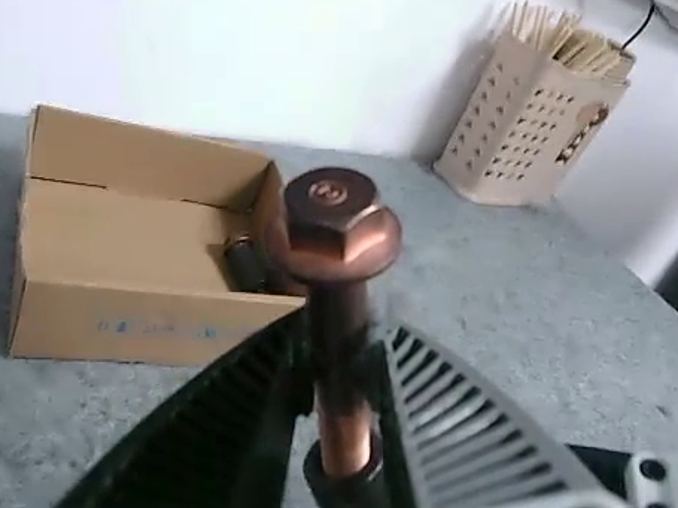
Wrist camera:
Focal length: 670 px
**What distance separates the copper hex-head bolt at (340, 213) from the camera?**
0.101 metres.

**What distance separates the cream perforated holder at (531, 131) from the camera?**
0.608 metres.

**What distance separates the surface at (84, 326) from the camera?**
0.314 metres.

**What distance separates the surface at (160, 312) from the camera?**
0.323 metres.

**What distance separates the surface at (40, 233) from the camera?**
0.382 metres.

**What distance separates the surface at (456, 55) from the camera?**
0.603 metres.

